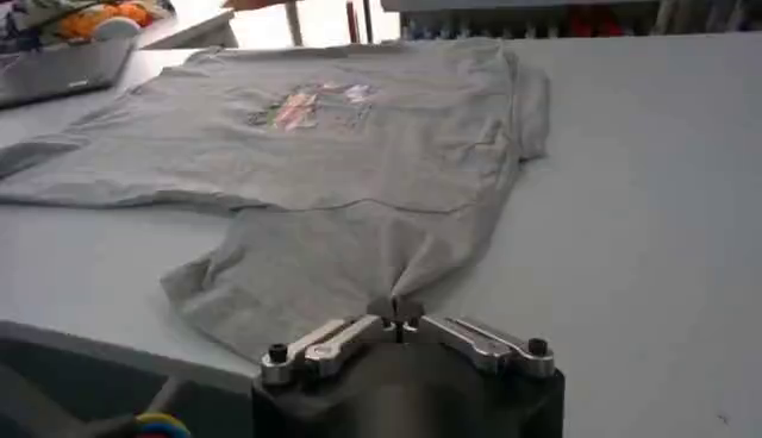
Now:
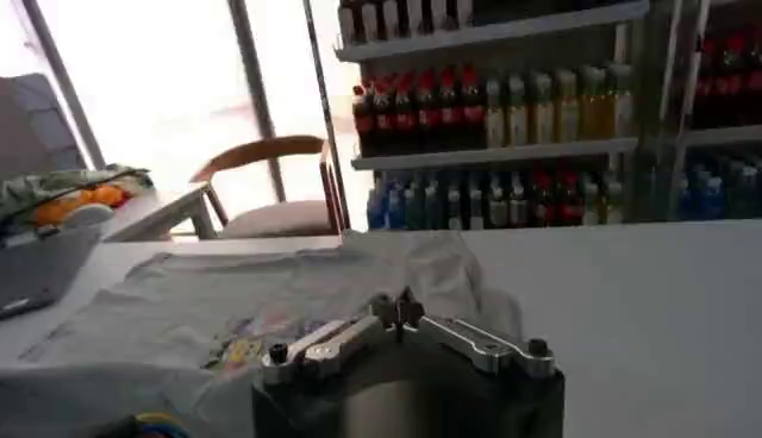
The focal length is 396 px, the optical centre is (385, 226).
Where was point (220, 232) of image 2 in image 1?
hidden
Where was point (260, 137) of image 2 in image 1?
out of view
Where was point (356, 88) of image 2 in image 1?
out of view
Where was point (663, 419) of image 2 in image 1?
[687, 132]
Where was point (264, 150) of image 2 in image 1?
out of view
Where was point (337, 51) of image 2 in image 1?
out of view
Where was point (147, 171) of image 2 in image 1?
out of view
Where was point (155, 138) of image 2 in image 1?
out of view
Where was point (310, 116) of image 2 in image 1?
out of view
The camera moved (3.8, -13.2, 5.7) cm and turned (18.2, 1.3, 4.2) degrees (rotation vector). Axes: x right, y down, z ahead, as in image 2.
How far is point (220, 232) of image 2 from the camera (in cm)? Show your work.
Match in image 1: hidden, so can't triangulate
Estimated depth ≈ 163.9 cm
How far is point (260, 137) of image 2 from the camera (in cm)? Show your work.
Match in image 1: out of view, so can't triangulate
Estimated depth ≈ 212.9 cm
